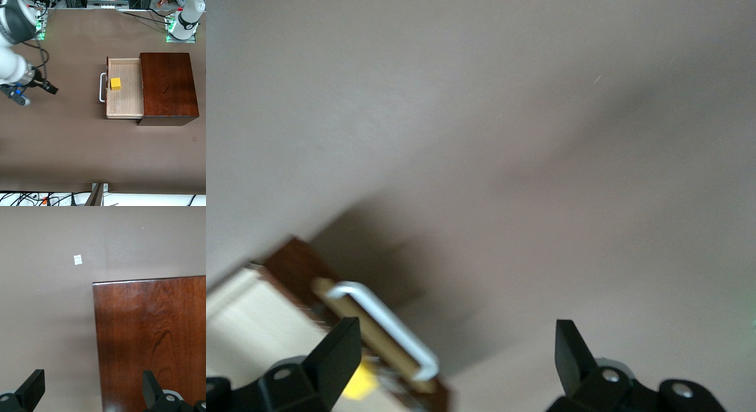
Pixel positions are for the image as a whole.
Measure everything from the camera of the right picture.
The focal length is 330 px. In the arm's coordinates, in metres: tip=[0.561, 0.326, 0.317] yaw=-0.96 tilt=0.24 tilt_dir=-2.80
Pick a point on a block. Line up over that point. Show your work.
Block: pixel (359, 381)
Spot straight below the gripper: (487, 171)
Error right in the picture ≈ -0.154 m
Error up in the picture ≈ -0.229 m
Picture right, in the arm's axes = (cos(yaw), sin(yaw)) = (cos(-0.96), sin(-0.96)) = (0.574, -0.819)
Picture up, in the arm's axes = (-sin(yaw), cos(yaw)) = (0.819, 0.574)
Move = error right * picture right + error up * picture up = -0.154 * (0.574, -0.819) + (-0.229) * (0.819, 0.574) = (-0.276, -0.005) m
Goal = tip + move = (0.561, 0.326) + (-0.276, -0.005) = (0.285, 0.321) m
Length of the move = sqrt((-0.276)^2 + (-0.005)^2) = 0.276 m
Lined up before moving (within 0.02 m)? 0.276 >= 0.02, so no
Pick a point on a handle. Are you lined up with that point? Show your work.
Handle: pixel (393, 324)
Spot straight below the gripper: (487, 171)
Error right in the picture ≈ -0.111 m
Error up in the picture ≈ -0.158 m
Picture right, in the arm's axes = (cos(yaw), sin(yaw)) = (cos(-0.96), sin(-0.96)) = (0.574, -0.819)
Picture up, in the arm's axes = (-sin(yaw), cos(yaw)) = (0.819, 0.574)
Move = error right * picture right + error up * picture up = -0.111 * (0.574, -0.819) + (-0.158) * (0.819, 0.574) = (-0.193, 0.000) m
Goal = tip + move = (0.561, 0.326) + (-0.193, 0.000) = (0.368, 0.326) m
Length of the move = sqrt((-0.193)^2 + 0.000^2) = 0.193 m
Lined up (within 0.02 m)? 0.193 >= 0.02, so no
